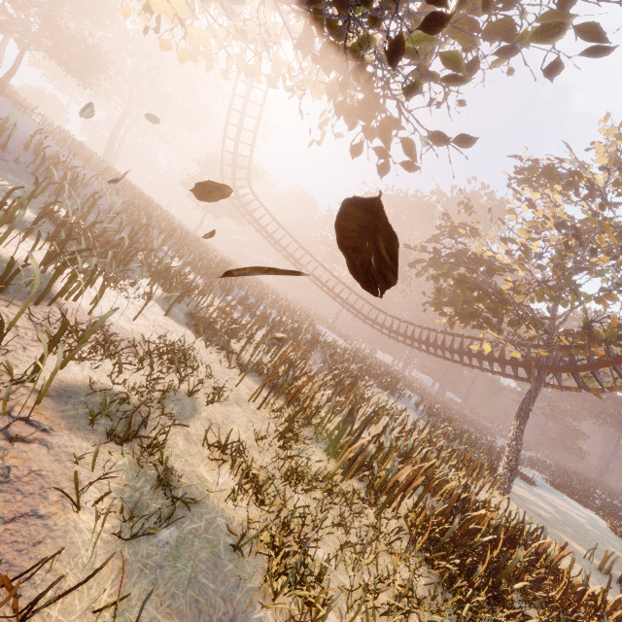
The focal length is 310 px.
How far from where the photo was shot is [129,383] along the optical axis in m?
4.79

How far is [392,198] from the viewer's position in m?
48.4

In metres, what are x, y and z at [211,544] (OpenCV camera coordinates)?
(-1.04, 2.43, 3.24)

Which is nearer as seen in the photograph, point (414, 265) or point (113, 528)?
point (113, 528)

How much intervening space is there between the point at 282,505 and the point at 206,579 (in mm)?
1467

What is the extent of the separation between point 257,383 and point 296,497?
3.79 m

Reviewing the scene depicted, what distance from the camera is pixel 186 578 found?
9.08ft

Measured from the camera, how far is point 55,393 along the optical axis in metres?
3.67

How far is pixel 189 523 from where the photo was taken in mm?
3293

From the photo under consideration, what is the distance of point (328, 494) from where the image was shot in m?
5.57

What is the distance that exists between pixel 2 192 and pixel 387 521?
454 inches

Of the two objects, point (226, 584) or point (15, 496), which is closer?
point (15, 496)

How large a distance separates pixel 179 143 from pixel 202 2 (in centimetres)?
4934

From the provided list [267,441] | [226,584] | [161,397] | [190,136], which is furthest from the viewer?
[190,136]

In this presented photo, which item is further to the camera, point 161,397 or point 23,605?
point 161,397

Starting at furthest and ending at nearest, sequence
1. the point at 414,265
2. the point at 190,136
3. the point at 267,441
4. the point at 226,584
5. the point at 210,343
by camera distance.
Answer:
the point at 190,136 → the point at 414,265 → the point at 210,343 → the point at 267,441 → the point at 226,584

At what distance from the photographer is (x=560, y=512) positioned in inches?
814

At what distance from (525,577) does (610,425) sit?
6501 cm

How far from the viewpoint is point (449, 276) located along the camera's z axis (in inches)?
599

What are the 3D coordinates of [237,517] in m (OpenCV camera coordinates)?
(-0.90, 2.53, 3.81)

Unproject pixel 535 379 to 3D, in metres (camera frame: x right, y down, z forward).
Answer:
(12.43, 3.79, 17.19)

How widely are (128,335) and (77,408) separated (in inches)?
104

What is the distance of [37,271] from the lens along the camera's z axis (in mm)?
4035
